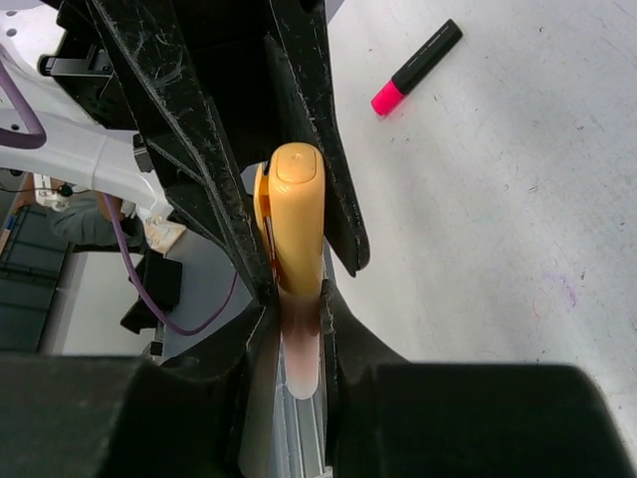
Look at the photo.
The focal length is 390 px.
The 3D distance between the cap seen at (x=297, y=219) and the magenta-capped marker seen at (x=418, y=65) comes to 33.1 cm.
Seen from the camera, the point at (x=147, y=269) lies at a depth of 82.1 cm.
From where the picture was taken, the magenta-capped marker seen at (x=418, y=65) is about 37.0 cm away.
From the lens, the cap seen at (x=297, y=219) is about 10.1 cm away.
